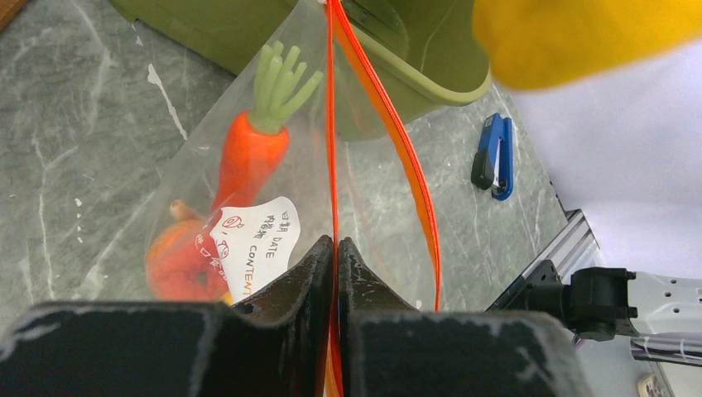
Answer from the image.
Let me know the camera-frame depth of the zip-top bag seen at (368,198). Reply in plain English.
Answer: Seen from the camera, the zip-top bag seen at (368,198) lies at a depth of 44.4 centimeters.
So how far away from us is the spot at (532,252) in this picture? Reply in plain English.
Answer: Measured from the camera, the spot at (532,252) is 60.5 centimeters away.
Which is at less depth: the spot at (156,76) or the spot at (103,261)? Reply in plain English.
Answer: Between the spot at (103,261) and the spot at (156,76), the nearer to the camera turns out to be the spot at (103,261).
